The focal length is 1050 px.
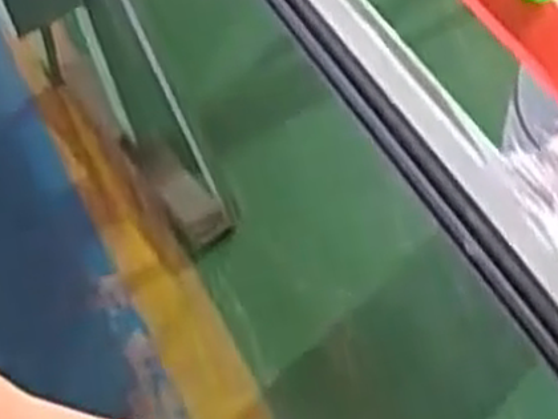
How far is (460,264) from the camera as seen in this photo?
5.687 feet

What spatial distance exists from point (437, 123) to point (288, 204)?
1401 mm

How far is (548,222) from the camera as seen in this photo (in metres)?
0.693

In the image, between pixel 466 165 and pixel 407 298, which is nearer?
pixel 466 165

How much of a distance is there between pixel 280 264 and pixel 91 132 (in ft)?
1.514

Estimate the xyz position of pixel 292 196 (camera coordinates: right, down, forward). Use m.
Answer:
(0.030, -0.028, 2.141)

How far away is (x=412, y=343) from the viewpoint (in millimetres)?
1729

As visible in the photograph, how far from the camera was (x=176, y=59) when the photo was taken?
7.141 ft

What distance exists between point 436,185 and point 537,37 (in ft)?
2.215

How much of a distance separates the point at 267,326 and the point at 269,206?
351mm

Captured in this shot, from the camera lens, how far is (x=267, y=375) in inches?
70.35

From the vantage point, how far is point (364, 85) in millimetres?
784

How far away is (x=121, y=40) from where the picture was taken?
5.759ft

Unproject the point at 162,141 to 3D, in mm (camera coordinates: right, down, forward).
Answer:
(-199, -119, 1852)

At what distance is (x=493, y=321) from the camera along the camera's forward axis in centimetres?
167.9

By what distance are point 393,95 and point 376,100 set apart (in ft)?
0.045

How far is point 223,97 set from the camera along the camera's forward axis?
2168 mm

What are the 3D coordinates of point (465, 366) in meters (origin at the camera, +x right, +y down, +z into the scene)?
(0.300, 0.251, 1.677)

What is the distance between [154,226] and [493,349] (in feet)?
2.203
